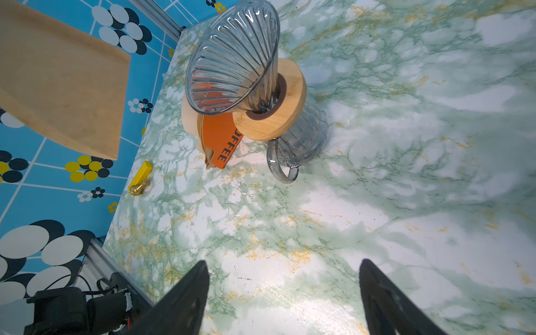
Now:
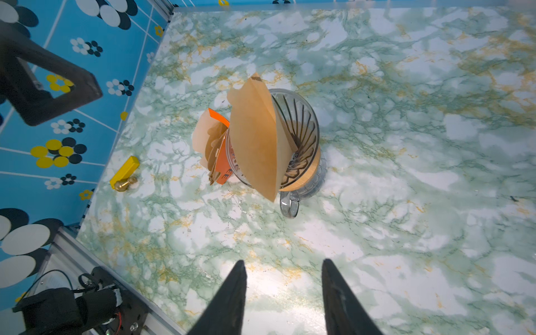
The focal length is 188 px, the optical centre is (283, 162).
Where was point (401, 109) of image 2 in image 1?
[413, 34]
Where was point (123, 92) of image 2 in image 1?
[143, 110]
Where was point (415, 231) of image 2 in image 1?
[460, 175]
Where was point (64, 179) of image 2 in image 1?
[94, 192]
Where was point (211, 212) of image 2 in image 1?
[212, 200]
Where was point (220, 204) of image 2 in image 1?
[221, 190]
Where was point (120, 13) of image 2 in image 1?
[136, 41]
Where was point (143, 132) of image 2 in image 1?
[156, 138]
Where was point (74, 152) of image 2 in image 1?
[102, 167]
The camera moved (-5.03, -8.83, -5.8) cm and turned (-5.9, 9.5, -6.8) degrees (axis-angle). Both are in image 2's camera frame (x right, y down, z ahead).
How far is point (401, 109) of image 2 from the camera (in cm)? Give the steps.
Same point in image 1: (413, 34)
Lens distortion: small, but non-square pixels can throw off triangulation
Depth by eye ≈ 33.4 cm
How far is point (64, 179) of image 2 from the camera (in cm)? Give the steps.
Same point in image 1: (94, 192)
Lens distortion: small
With the camera's turn undone = (94, 192) rotated by (5.9, -9.5, 6.8) degrees = (18, 147)
Parallax in x = 18 − 64 = -46 px
Pixels from centre = 18 − 283 = -265 px
Depth = (focal length × move right − pixels from centre × move ahead) / parallax = (188 × (-5.03) − (-265) × (-5.8)) / (-46) = (-945.64 − 1537) / (-46) = -2482.64 / (-46) = 54.0 cm
